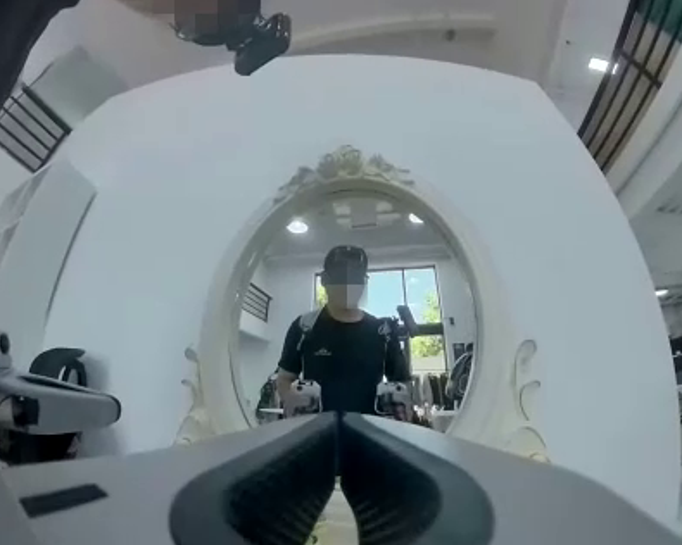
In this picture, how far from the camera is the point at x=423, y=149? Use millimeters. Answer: The camera is 585 millimeters from the point at x=423, y=149.
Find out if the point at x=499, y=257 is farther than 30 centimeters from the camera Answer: yes
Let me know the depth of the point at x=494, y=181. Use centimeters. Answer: It's about 50.9 centimeters away.
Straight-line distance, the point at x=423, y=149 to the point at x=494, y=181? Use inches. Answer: It's about 7.2 inches.
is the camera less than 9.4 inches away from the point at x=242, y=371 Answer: no
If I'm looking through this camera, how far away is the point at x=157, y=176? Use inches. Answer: That's 32.1 inches.
